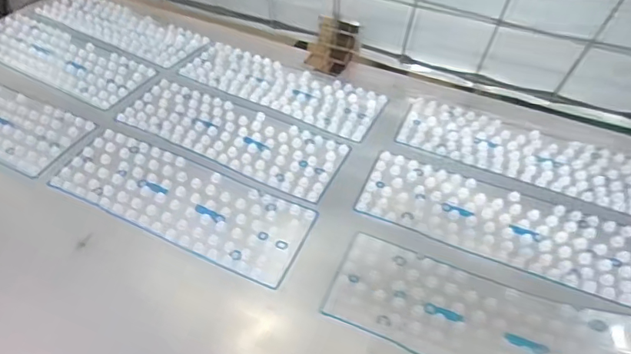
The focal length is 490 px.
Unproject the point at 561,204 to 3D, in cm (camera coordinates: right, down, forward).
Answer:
(26.7, 3.3, 56.9)

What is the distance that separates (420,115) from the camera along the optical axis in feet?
2.164

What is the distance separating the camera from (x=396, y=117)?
0.654m

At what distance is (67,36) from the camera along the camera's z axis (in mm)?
710

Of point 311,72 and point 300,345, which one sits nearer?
point 300,345

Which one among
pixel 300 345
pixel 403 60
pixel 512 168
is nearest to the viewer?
pixel 300 345

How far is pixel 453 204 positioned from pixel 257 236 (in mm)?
218

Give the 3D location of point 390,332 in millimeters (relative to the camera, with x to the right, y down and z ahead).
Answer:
(66, 140, 438)

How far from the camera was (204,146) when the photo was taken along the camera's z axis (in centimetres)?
57.7

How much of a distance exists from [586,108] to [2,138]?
2.303 feet

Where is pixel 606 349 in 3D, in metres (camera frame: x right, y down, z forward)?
(0.243, 0.147, 0.429)

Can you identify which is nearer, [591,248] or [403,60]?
[591,248]

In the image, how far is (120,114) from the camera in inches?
23.65

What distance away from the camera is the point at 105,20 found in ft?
2.501

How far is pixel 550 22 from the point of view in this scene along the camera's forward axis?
627 millimetres

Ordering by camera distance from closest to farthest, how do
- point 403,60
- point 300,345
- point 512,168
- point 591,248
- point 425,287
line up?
1. point 300,345
2. point 425,287
3. point 591,248
4. point 512,168
5. point 403,60

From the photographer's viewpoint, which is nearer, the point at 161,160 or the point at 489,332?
the point at 489,332

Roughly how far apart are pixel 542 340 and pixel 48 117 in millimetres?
587

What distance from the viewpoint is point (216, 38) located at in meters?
0.758

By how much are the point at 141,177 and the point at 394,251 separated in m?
0.283

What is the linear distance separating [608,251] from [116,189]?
514 millimetres

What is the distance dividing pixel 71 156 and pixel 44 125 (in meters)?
0.068

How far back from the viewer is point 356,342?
1.394 feet
